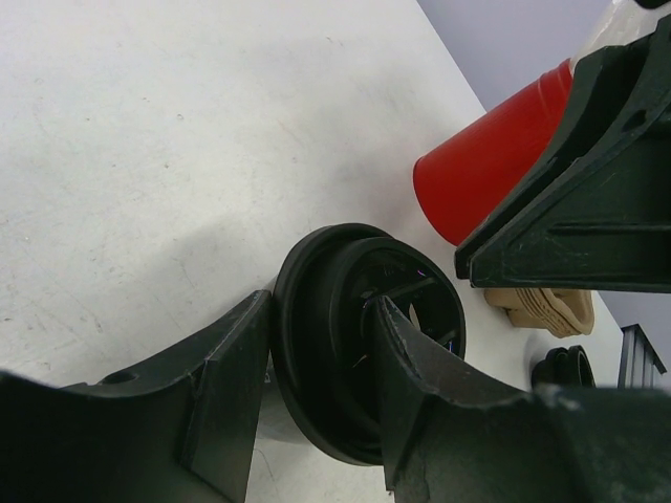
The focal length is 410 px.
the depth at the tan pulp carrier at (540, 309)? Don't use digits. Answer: thirty-five centimetres
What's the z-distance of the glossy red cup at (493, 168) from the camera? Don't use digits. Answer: thirty-four centimetres
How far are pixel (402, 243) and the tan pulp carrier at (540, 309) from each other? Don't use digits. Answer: twenty-five centimetres
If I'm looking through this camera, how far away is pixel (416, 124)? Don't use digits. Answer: forty-three centimetres
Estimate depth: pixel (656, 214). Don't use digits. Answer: fifteen centimetres
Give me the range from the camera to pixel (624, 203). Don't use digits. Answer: fifteen centimetres
